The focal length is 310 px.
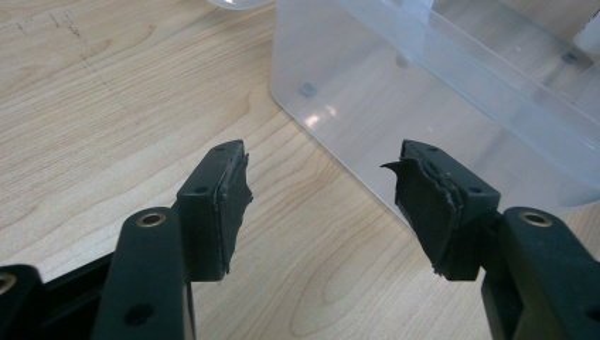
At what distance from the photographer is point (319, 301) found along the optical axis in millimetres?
152

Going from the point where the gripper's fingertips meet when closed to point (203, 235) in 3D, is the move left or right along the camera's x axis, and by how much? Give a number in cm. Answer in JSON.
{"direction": "left", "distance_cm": 3.5}

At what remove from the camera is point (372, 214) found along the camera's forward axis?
0.592 feet

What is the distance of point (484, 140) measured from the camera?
0.380 ft

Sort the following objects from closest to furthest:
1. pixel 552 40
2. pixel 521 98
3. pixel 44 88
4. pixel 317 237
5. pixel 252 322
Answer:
pixel 521 98, pixel 252 322, pixel 317 237, pixel 44 88, pixel 552 40

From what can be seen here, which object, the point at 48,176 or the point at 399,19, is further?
the point at 48,176

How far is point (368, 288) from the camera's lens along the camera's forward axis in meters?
0.159

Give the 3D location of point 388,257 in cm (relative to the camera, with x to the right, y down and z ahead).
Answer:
(4.9, 4.8, 16.9)

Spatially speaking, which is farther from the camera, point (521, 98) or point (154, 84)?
point (154, 84)

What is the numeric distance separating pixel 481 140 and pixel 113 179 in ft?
0.587

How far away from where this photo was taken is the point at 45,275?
139 mm

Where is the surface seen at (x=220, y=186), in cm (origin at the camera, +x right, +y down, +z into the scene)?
(-2.1, 0.4, 8.0)

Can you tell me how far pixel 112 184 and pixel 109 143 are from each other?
1.08 inches

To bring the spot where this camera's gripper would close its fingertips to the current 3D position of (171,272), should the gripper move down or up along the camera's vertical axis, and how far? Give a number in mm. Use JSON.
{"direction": "down", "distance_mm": 17}

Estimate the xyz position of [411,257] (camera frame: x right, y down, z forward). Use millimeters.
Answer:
(62, 49, 171)

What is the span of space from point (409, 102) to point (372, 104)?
20 millimetres

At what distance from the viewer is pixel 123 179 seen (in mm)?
168

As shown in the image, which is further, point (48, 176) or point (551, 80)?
point (551, 80)

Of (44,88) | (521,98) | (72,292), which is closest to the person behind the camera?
(72,292)

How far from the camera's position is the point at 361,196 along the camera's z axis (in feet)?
0.609

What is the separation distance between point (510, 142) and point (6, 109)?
256 mm

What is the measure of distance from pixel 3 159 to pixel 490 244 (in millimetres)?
224

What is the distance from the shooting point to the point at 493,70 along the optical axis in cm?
9.6

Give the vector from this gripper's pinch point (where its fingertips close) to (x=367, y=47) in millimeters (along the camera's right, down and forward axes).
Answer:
(19, -55, 20)

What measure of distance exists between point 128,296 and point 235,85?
18.2 centimetres

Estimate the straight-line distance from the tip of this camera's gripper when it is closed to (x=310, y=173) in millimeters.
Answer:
77

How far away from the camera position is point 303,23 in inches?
6.08
